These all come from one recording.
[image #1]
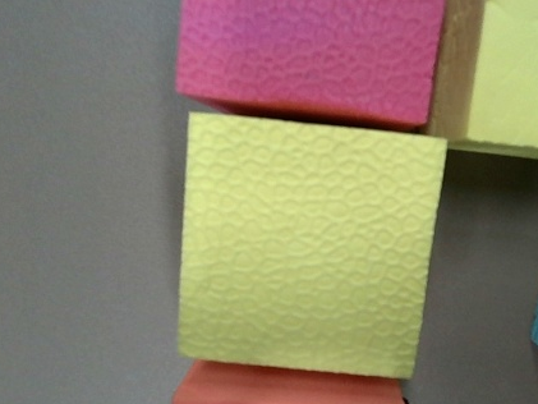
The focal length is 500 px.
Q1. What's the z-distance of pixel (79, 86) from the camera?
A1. approximately 18.3 cm

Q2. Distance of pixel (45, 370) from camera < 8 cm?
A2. no

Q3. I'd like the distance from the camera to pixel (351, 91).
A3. approximately 11.5 cm

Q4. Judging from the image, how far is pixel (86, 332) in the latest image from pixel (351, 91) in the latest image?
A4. approximately 14.0 cm

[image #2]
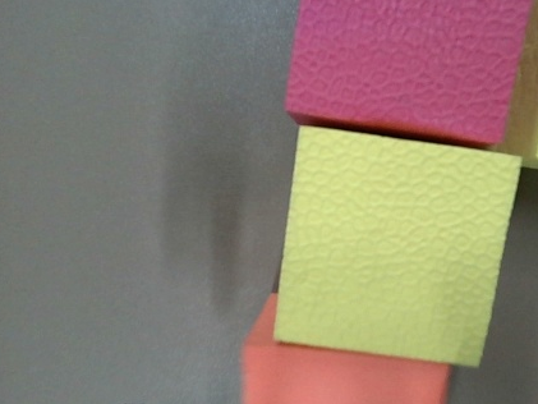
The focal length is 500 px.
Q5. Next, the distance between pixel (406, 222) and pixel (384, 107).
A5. approximately 3.1 cm

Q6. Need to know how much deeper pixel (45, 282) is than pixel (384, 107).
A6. approximately 8.2 cm

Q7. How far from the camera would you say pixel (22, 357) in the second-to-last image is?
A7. approximately 19.6 cm

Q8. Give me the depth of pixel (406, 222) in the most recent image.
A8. approximately 13.0 cm

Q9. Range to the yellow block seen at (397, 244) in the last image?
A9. approximately 13.0 cm

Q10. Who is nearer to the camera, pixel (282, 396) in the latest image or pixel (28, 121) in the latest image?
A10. pixel (282, 396) in the latest image

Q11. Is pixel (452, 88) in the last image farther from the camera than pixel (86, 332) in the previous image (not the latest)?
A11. no

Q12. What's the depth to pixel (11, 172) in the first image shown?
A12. approximately 18.8 cm

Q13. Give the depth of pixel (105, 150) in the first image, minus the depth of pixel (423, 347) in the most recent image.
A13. 5.2 cm

